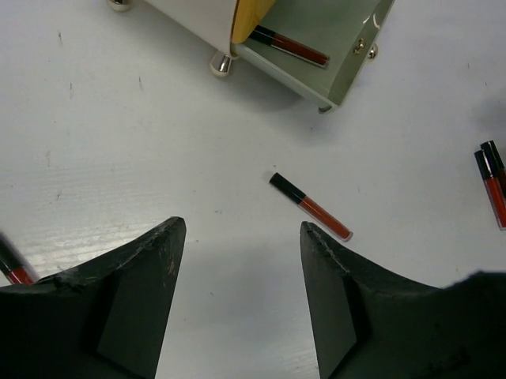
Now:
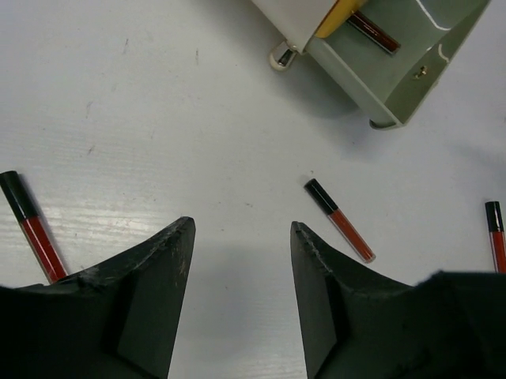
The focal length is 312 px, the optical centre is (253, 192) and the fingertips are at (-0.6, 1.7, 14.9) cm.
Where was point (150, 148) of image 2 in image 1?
[113, 180]
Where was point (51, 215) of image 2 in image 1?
[35, 262]
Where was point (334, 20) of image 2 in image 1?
[242, 26]
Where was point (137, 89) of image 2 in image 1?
[90, 128]
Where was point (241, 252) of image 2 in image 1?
[219, 258]
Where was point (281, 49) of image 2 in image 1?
[217, 58]
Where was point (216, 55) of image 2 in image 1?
[158, 78]
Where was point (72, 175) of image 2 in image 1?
[46, 222]
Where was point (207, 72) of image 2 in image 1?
[153, 96]
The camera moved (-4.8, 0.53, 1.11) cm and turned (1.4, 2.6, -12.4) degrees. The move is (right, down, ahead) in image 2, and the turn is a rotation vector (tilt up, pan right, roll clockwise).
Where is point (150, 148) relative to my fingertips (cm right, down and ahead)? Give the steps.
In image 1: (113, 180)
Lens distortion: small
Corrected for the turn = (113, 180) rotated by (-1.4, -2.6, 12.4) degrees = (101, 155)
Disparity in x = 101 - 150 = -49 px
Pixels from centre = 101 - 253 = -152 px
Depth = (focal length × move right - pixels from centre × move ahead) / disparity = (312 × (-4.8) - (-152) × 1.11) / (-49) = (-1497.6 - (-168.72)) / (-49) = -1328.88 / (-49) = 27.1 cm
Right of the camera = (x - centre x) × depth / focal length = (150 - 253) × 27.1 / 312 = -8.9 cm
Down from the camera = (y - centre y) × depth / focal length = (148 - 192) × 27.1 / 312 = -3.8 cm
Offset = (right, down, depth) - fingertips = (-8.9, -3.8, 27.1) - (-0.6, 1.7, 14.9) = (-8.3, -5.5, 12.2) cm
Between the fingers? no
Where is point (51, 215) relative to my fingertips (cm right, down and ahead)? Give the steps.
In image 1: (35, 262)
Lens distortion: small
Corrected for the turn = (35, 262) rotated by (-1.4, -2.6, 12.4) degrees = (1, 221)
Disparity in x = 1 - 51 = -50 px
Pixels from centre = 1 - 253 = -252 px
Depth = (focal length × move right - pixels from centre × move ahead) / disparity = (312 × (-4.8) - (-252) × 1.11) / (-50) = (-1497.6 - (-279.72)) / (-50) = -1217.88 / (-50) = 24.4 cm
Right of the camera ≈ -16.0 cm
Down from the camera ≈ 1.8 cm
Offset = (right, down, depth) - fingertips = (-16.0, 1.8, 24.4) - (-0.6, 1.7, 14.9) = (-15.4, 0.1, 9.5) cm
Between the fingers? no
